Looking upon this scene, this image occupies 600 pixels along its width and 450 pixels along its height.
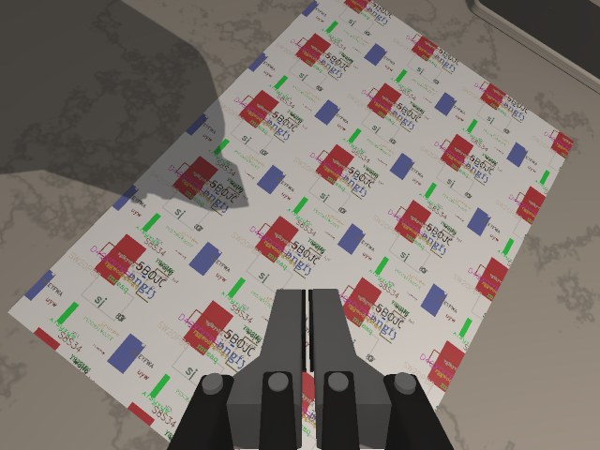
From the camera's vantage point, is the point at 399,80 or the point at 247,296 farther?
the point at 399,80

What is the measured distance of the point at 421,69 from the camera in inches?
8.45

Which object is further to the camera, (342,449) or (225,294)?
(225,294)

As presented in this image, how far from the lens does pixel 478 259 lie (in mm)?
187

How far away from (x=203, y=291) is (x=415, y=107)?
18.1 cm

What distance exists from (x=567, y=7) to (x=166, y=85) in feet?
1.00

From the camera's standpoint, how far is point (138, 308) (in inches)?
6.23

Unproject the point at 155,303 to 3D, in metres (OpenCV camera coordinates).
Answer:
(-0.077, 0.041, 0.160)

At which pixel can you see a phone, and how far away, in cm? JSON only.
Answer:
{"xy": [551, 32], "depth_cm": 22.7}

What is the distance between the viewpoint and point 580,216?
203mm

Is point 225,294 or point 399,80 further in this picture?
point 399,80

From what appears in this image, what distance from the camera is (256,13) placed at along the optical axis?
0.21 m

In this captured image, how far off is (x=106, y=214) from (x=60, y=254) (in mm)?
30

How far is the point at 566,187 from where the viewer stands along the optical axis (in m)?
0.21

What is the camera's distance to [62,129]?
0.17m

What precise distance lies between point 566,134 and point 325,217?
19.0 cm

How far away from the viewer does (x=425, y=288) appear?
0.587ft

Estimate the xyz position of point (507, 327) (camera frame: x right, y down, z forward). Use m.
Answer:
(0.124, 0.061, 0.180)
